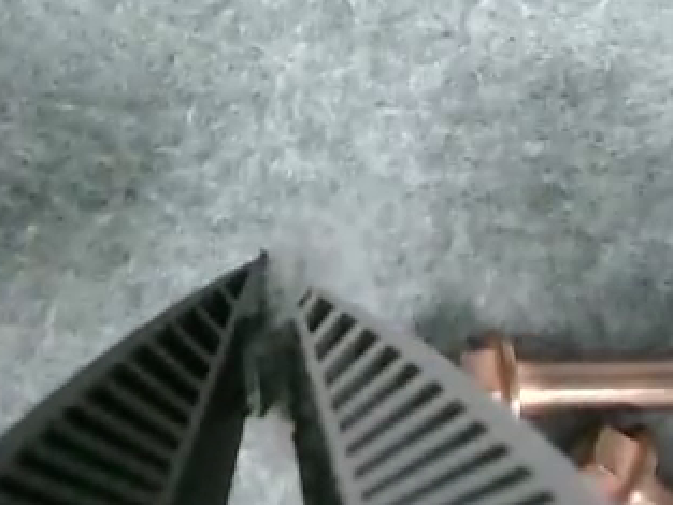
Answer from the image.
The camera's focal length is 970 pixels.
<question>how far apart the spot at pixel [181, 155] and the spot at pixel [523, 5]
In millimetres, please. Tell me briefly.</question>
<answer>73 millimeters or so.</answer>
<question>How far does the spot at pixel [282, 475] lie from the point of view of this shot (millimetres)? Tell me briefly.</question>
<answer>Approximately 183 millimeters.</answer>
<question>What depth does the camera see the spot at pixel [553, 355] at (millimetres)? Tell me briefly.</question>
<answer>About 185 millimeters.</answer>
<question>Tell me the distance from the viewpoint to the spot at pixel [596, 254]. In millimetres, please. Answer in a sentence.</question>
<answer>It's about 186 millimeters away.</answer>
<question>In three-dimensional space, how far apart are the spot at pixel [76, 310] and the spot at pixel [553, 355] (millimetres)? Tell me briefly.</question>
<answer>90 millimeters</answer>
<question>Find the real distance, not the image one, between the spot at pixel [596, 254] and the spot at pixel [394, 9]. In millimetres, please. Answer in a sentence.</question>
<answer>That's roughly 61 millimeters.</answer>
